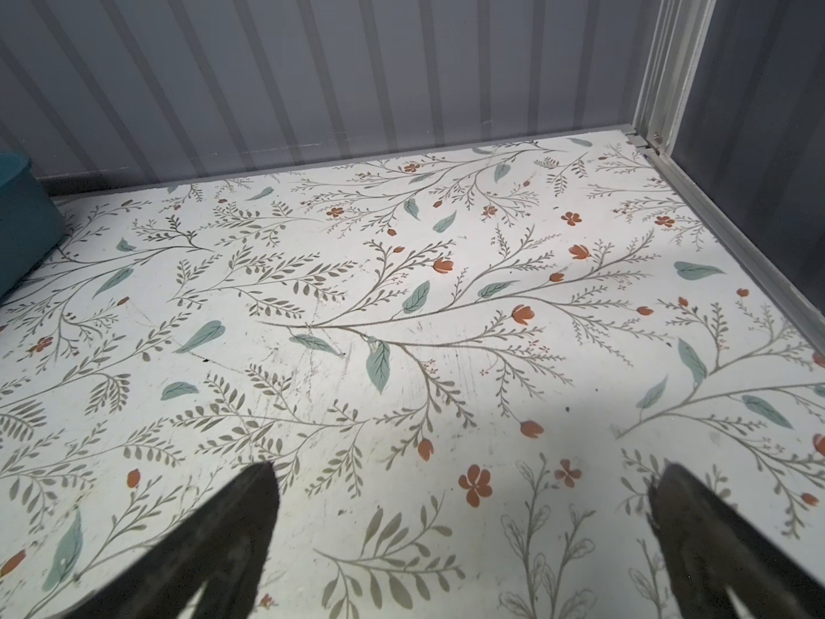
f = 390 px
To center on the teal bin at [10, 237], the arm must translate left.
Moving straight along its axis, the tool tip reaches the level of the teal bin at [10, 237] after 223 mm.
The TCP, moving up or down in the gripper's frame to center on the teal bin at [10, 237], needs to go 32 mm down.
